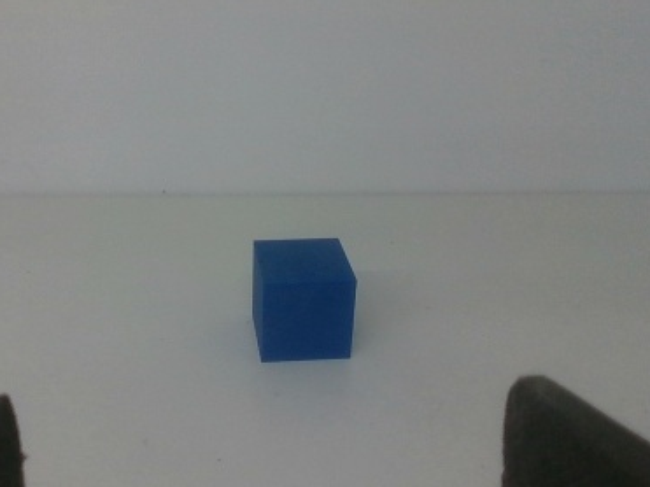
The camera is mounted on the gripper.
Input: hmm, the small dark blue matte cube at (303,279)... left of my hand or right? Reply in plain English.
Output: Horizontally, the small dark blue matte cube at (303,279) is offset from the gripper to the right.
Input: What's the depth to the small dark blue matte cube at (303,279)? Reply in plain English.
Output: The z-distance from the camera to the small dark blue matte cube at (303,279) is 412 millimetres.
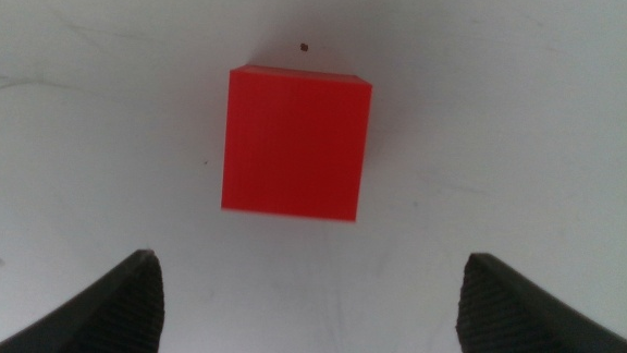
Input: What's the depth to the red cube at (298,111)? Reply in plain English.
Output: The z-distance from the camera to the red cube at (298,111) is 161 millimetres.
